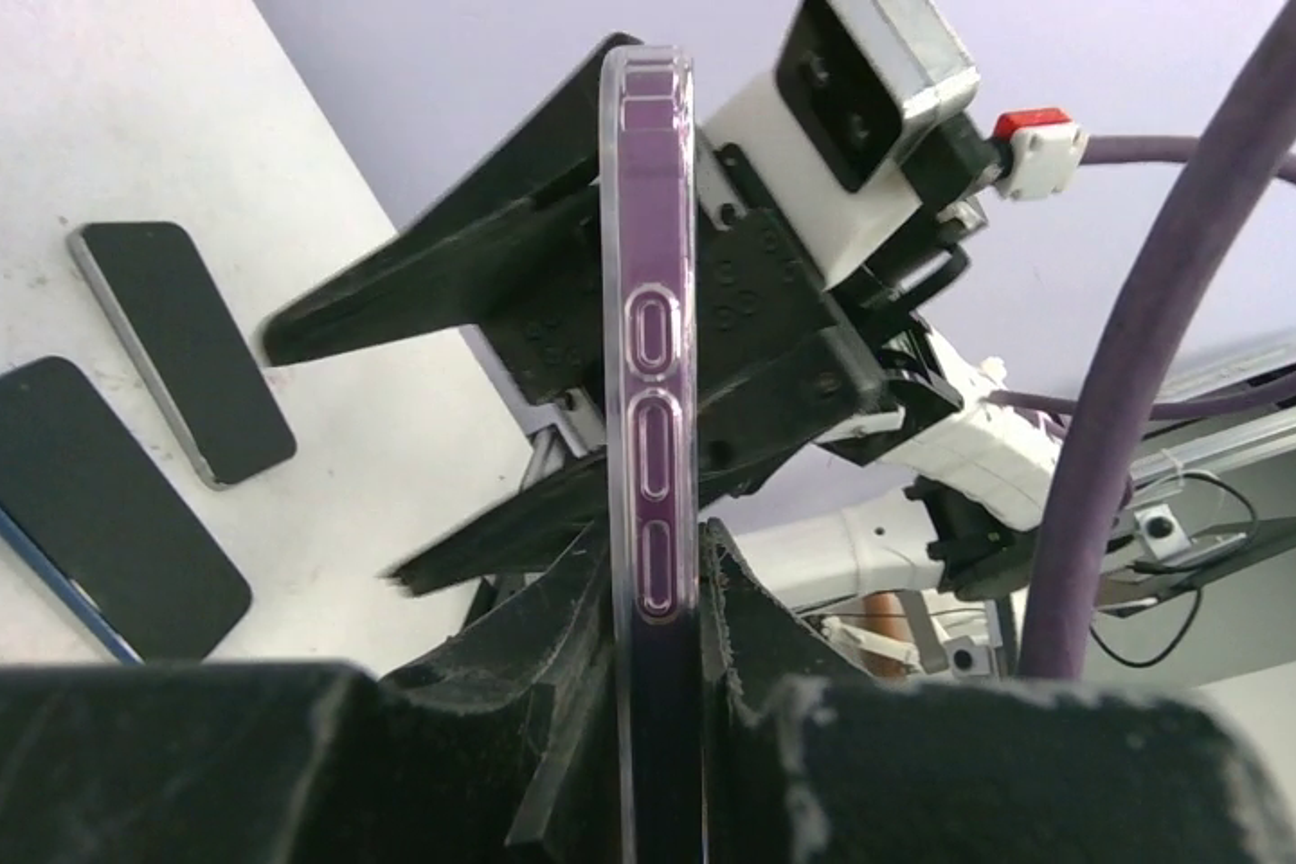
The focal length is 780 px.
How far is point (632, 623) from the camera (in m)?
0.095
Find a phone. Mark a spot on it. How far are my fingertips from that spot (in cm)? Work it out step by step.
Where the fingertips would meet: at (663, 530), depth: about 14.9 cm
Phone: at (141, 261), depth: about 40.3 cm
Forward = object depth - fingertip depth = 40.3 - 14.9 = 25.4 cm
Right of the fingertips: about -28.2 cm
Down from the fingertips: about -11.1 cm
Distance = sqrt(forward^2 + right^2 + down^2) = sqrt(25.4^2 + (-28.2)^2 + (-11.1)^2) = 39.5 cm
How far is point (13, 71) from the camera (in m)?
0.383
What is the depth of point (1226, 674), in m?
2.457
